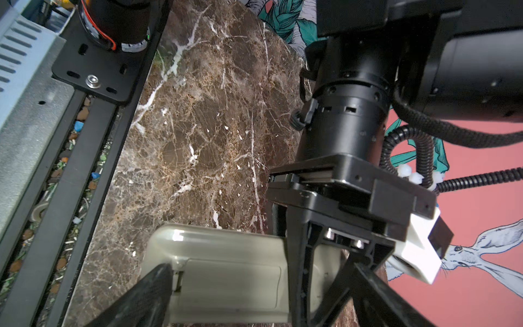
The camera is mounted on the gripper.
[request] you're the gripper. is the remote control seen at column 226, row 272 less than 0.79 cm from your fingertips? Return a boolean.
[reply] False
